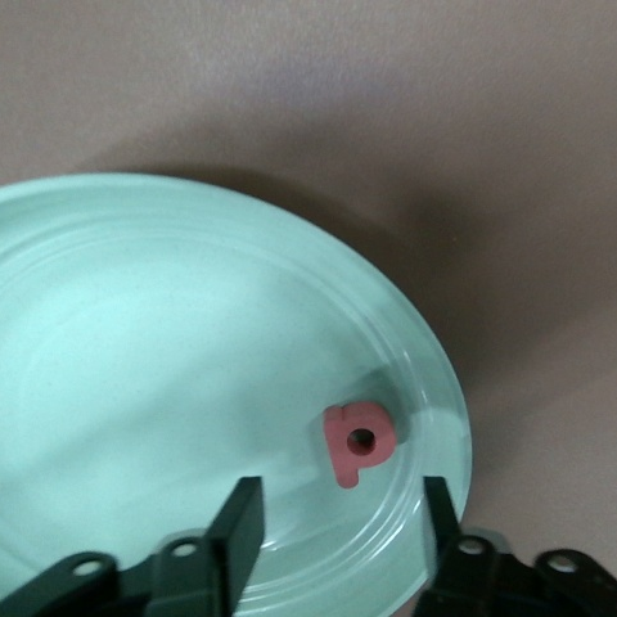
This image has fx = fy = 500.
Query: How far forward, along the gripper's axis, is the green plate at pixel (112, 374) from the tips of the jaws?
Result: 7 mm.
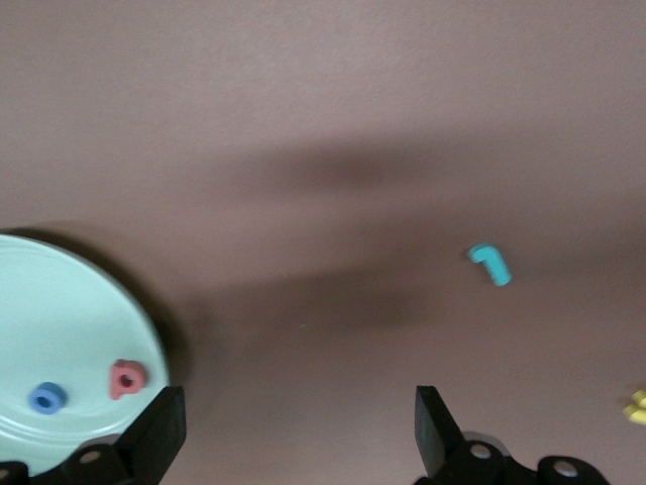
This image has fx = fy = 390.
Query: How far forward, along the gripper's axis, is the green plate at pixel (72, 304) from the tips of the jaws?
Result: 113 mm.
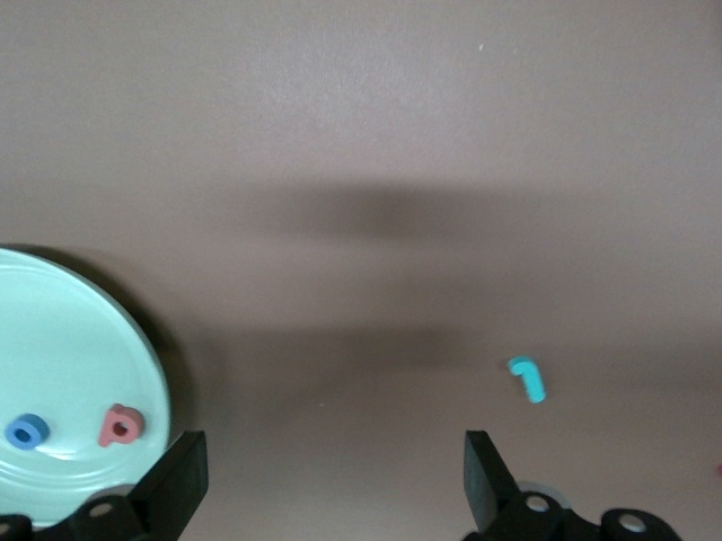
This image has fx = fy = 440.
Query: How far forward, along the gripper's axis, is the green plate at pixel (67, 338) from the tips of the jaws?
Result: 121 mm.
